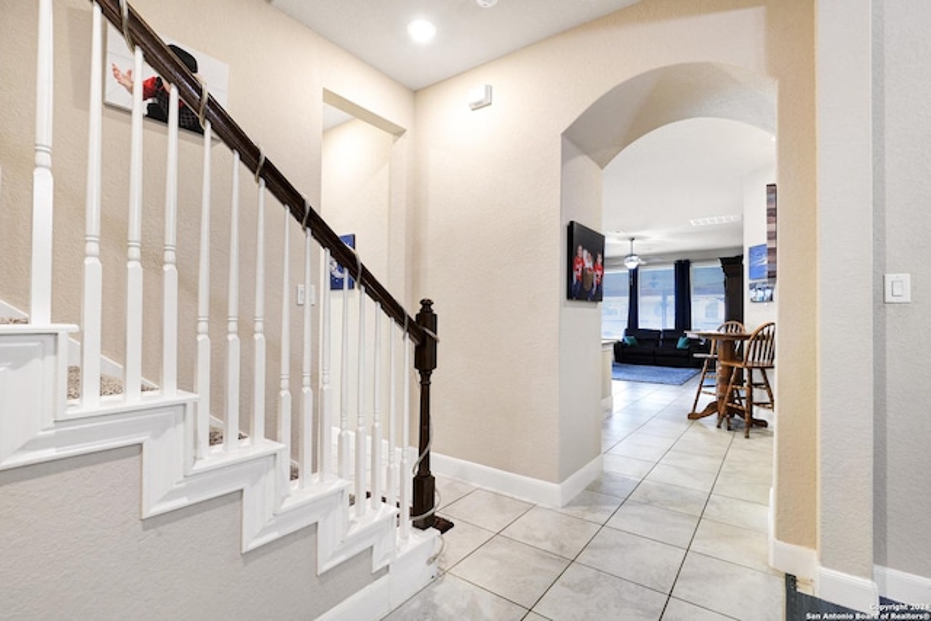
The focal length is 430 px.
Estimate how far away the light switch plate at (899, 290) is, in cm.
169.9
